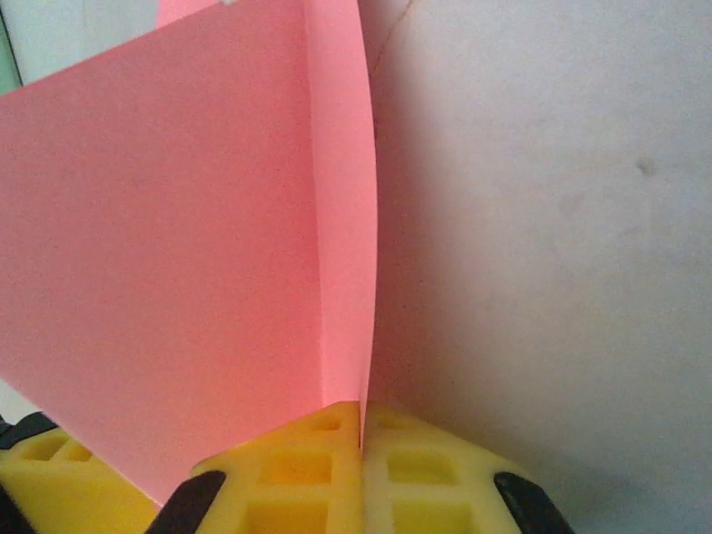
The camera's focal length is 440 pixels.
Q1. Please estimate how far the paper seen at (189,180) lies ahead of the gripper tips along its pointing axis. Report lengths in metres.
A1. 0.019 m.

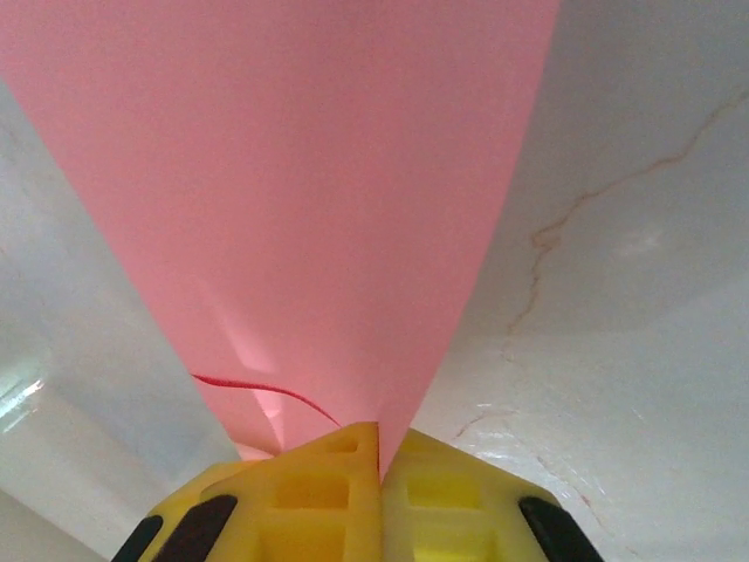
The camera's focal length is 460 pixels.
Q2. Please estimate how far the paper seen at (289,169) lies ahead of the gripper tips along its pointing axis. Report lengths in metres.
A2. 0.013 m.

